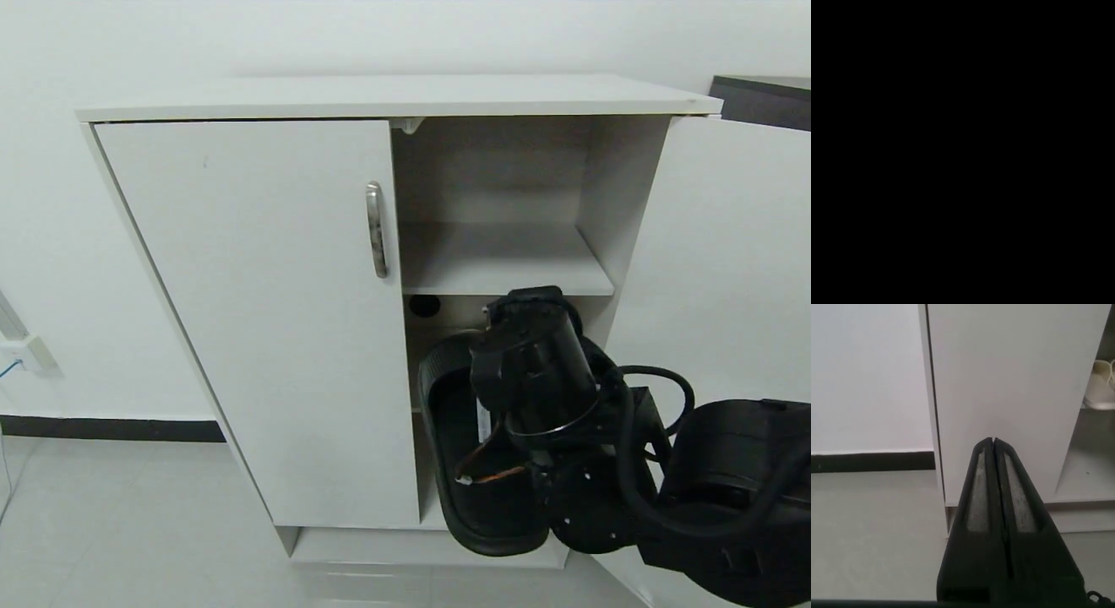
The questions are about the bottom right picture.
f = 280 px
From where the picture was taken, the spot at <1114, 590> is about 0.54 meters away.
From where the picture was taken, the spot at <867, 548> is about 0.61 meters away.
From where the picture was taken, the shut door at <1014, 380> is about 0.36 meters away.
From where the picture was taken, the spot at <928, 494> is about 0.71 meters away.
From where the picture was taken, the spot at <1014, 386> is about 0.37 meters away.
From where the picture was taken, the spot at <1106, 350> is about 0.58 meters away.
